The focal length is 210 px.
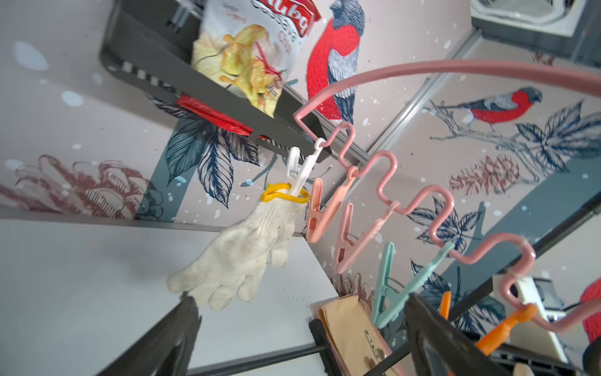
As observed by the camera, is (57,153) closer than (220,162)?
Yes

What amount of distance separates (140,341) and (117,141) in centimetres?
47.7

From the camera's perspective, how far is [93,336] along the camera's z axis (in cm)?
30.7

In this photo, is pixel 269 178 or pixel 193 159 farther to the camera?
pixel 269 178

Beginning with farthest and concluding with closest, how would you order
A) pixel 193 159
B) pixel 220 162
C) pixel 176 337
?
1. pixel 220 162
2. pixel 193 159
3. pixel 176 337

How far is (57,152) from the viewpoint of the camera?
1.217 feet

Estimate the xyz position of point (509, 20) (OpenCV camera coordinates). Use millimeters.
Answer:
(631, -458, 630)

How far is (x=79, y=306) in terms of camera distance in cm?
32.0

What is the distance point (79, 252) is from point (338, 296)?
719 millimetres

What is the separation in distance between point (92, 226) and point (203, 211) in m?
0.240

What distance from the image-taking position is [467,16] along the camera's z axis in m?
0.677

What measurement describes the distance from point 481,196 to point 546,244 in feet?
1.158

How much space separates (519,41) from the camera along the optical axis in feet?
2.125

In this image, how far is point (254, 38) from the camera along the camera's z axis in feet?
0.979

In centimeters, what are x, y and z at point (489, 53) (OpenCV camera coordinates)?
(63.1, -40.5, 69.9)

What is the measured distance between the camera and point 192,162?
0.523 m

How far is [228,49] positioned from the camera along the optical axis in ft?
1.002
